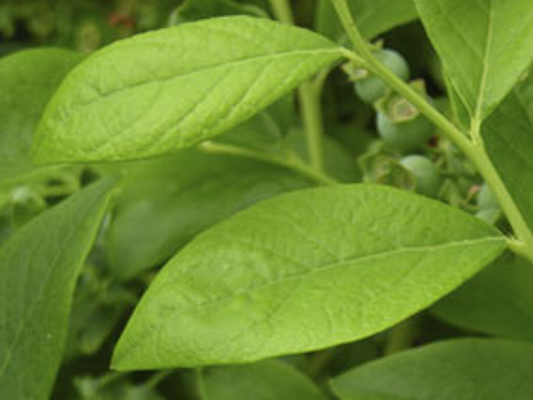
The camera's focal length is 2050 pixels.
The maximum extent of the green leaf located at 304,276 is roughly 2.1 inches.
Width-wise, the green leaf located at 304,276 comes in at 0.8 inches.
